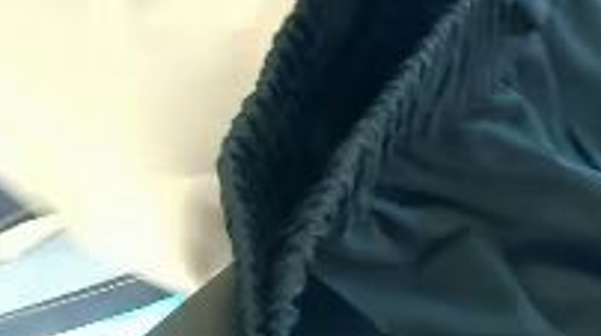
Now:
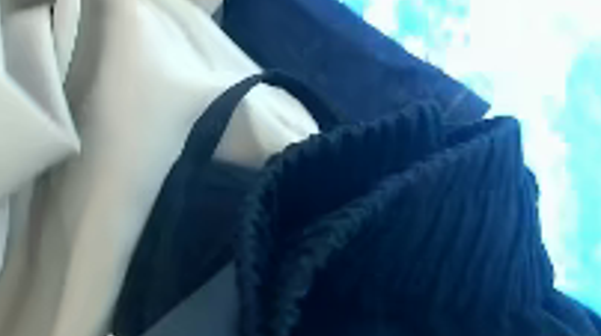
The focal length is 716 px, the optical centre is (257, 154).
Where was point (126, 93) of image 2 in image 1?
out of view
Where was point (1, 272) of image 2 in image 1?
out of view
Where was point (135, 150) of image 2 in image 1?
out of view
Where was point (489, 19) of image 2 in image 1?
out of view
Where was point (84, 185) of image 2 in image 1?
out of view
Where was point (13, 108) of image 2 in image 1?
out of view
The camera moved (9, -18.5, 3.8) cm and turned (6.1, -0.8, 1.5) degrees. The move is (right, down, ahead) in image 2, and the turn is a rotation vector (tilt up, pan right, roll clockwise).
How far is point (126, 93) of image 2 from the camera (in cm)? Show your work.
Same point in image 1: out of view, so can't triangulate
Depth by eye ≈ 23.8 cm
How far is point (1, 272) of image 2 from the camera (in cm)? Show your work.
Same point in image 1: out of view, so can't triangulate
Depth by eye ≈ 23.4 cm
